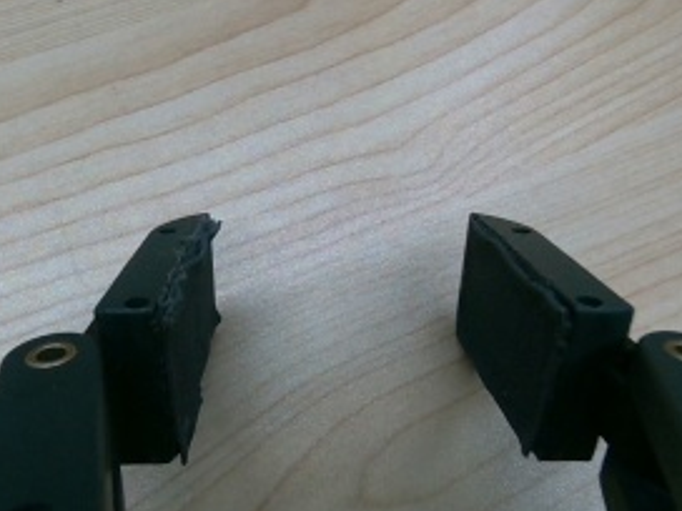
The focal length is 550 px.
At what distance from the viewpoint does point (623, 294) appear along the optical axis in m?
0.12

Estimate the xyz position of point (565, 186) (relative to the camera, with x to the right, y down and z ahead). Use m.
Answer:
(0.051, -0.016, 0.128)

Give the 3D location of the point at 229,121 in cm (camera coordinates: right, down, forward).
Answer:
(-2.7, -3.2, 13.0)

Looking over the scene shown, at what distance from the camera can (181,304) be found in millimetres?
74

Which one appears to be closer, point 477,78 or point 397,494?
point 397,494

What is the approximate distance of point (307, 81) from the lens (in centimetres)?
13.8

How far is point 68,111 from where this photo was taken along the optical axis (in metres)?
0.13

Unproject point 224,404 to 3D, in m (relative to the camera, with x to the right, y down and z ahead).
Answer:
(-0.022, 0.028, 0.098)

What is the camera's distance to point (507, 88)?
5.56 inches

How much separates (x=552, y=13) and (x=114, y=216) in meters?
0.13

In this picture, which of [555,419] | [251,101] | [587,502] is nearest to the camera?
[555,419]

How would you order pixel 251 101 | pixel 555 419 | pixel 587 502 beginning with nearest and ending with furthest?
pixel 555 419 → pixel 587 502 → pixel 251 101

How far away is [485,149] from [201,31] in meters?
0.08

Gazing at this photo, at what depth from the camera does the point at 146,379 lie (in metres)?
0.07

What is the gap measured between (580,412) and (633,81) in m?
0.10

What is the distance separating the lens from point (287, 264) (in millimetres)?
113

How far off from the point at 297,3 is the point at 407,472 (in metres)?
0.12

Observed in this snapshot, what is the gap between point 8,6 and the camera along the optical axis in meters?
0.14

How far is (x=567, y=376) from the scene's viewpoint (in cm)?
7.3

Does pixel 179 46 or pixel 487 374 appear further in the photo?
pixel 179 46

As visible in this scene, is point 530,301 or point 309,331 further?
point 309,331

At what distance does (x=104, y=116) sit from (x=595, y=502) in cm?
13.1

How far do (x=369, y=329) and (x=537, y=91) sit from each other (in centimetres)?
7.9
